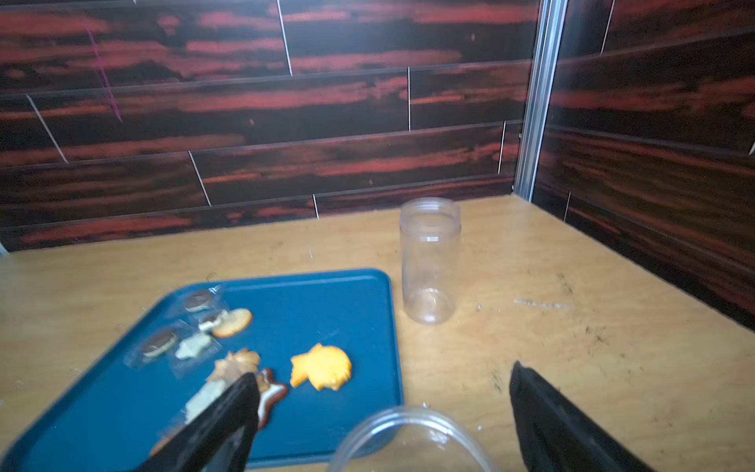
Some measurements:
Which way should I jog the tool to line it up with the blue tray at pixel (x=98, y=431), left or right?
left

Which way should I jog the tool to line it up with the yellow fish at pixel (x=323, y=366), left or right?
left

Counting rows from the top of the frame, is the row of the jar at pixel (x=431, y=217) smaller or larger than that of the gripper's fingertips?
smaller

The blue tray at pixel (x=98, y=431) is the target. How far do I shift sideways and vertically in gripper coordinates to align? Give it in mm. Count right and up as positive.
[-237, -147]

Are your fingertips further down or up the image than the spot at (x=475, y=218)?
down

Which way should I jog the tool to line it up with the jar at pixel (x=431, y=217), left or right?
right

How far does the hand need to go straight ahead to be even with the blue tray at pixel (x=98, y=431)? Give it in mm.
63

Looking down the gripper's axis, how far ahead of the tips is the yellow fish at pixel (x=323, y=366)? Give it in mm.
102

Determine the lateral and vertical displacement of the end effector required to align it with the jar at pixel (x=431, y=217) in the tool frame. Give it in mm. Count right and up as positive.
[49, -22]

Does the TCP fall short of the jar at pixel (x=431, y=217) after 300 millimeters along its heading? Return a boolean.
false

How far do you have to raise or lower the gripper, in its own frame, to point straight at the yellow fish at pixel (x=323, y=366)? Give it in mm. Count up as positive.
-120

